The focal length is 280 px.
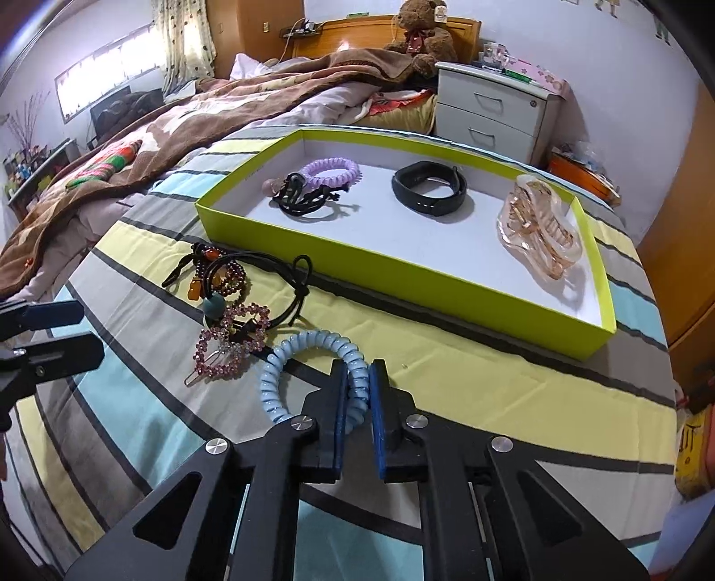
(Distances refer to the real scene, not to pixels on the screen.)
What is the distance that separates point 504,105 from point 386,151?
0.76 metres

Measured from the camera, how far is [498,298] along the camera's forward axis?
0.12m

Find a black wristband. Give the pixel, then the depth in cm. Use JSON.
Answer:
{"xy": [429, 188], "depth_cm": 21.7}

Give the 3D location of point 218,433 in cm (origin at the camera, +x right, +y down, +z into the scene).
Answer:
(-6.5, 6.3, 10.8)

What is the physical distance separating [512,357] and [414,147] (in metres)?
0.19

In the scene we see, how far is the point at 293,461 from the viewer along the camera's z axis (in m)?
0.06

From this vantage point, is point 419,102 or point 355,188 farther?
point 419,102

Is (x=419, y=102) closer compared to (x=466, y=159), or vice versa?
(x=466, y=159)

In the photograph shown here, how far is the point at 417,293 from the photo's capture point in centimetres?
13.8

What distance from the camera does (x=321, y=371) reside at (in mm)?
128

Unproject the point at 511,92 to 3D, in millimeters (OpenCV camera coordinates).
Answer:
(485, -644, 565)

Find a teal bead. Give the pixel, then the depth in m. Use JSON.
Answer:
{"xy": [215, 306], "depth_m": 0.127}

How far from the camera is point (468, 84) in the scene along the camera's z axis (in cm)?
64.3

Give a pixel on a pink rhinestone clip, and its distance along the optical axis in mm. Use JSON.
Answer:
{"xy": [228, 340], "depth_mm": 127}

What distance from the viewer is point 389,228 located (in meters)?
0.18

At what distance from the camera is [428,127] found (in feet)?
2.80

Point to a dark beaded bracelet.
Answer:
(228, 273)

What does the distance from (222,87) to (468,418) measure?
176.3 centimetres

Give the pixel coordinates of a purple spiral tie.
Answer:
[331,170]

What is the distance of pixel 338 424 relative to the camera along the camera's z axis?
80mm

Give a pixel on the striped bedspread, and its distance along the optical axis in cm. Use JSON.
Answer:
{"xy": [492, 385], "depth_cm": 12.0}

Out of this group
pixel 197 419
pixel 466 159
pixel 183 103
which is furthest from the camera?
pixel 183 103

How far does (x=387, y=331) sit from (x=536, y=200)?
14.0cm
